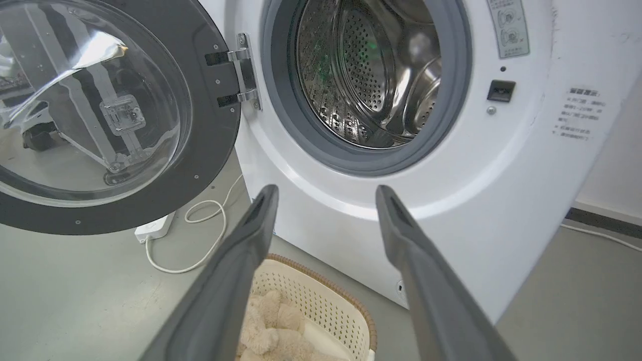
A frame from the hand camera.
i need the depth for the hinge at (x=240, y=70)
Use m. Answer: It's about 0.46 m away.
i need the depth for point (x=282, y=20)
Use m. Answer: It's about 0.41 m away.
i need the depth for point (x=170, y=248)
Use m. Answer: It's about 0.76 m away.
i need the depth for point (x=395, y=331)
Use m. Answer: It's about 0.51 m away.
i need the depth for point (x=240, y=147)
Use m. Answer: It's about 0.60 m away.
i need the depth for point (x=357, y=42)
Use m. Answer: It's about 0.69 m away.
